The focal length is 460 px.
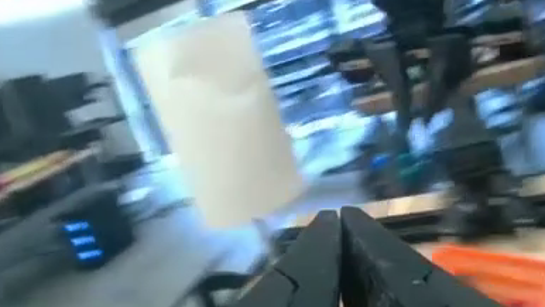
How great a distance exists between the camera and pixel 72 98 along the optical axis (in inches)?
180.71

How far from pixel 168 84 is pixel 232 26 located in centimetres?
10.3

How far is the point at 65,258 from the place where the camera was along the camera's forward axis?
410.2 cm

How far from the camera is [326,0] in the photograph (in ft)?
14.306

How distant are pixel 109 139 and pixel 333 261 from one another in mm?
4940

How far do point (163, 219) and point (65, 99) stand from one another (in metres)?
1.491

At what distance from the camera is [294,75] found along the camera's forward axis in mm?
4649

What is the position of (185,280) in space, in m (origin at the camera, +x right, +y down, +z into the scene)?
(-0.572, 0.846, 3.086)

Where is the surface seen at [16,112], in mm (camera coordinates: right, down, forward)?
(-2229, -358, 4104)

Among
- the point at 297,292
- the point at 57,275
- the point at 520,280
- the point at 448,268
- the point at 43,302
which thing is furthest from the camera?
the point at 57,275

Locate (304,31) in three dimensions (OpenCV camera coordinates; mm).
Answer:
(321, -1201, 4506)

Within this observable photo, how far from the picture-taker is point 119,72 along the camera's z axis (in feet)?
16.911

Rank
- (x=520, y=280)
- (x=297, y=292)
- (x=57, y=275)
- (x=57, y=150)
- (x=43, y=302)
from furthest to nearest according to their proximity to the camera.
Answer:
1. (x=57, y=150)
2. (x=57, y=275)
3. (x=43, y=302)
4. (x=520, y=280)
5. (x=297, y=292)

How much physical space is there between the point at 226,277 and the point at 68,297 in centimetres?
311.5

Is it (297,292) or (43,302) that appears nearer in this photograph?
(297,292)

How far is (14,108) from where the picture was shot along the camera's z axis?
4113mm

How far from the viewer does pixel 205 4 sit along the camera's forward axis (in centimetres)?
479.5

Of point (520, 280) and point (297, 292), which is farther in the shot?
point (520, 280)

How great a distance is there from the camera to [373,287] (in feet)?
0.243

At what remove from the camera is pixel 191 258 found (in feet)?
11.177

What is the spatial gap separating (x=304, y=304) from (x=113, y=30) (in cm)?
562.8

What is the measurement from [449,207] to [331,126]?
392.8 cm

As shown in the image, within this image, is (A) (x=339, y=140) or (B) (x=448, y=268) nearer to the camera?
(B) (x=448, y=268)
